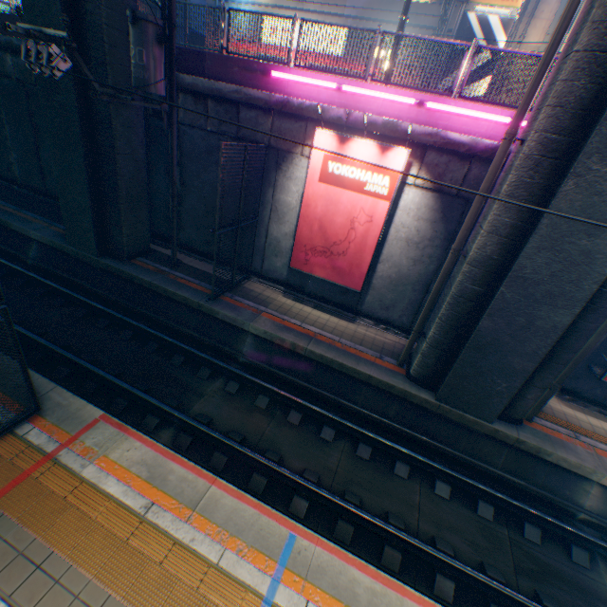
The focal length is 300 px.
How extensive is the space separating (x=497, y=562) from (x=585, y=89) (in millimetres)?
9231

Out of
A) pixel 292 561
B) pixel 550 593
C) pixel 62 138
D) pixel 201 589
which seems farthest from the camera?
pixel 62 138

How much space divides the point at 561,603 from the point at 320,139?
39.0 feet

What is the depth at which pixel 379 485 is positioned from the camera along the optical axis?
7281mm

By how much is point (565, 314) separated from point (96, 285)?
1436 cm

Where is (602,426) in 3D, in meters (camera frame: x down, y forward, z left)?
(3.59, 8.88, -8.76)

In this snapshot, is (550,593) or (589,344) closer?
(550,593)

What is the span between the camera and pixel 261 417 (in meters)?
8.22

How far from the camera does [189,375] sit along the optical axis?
898 centimetres

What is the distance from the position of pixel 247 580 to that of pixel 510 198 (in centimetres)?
822

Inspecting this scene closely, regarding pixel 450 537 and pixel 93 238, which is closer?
pixel 450 537

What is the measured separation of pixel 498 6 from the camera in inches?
627

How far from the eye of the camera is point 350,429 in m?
8.27

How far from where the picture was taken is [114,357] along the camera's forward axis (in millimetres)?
8984

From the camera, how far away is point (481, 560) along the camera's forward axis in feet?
20.7

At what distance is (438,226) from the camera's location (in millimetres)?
9086

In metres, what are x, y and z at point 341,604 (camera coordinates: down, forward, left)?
(4.32, 4.35, -0.55)

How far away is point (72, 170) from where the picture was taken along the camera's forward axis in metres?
9.98

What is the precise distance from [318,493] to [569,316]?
6.54 meters

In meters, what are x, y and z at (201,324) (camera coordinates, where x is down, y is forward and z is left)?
(0.73, 10.41, 3.50)

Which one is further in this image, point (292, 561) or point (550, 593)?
point (550, 593)

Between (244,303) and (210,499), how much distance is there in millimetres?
6400

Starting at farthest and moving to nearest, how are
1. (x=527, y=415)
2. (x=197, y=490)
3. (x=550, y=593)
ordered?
(x=527, y=415) > (x=550, y=593) > (x=197, y=490)
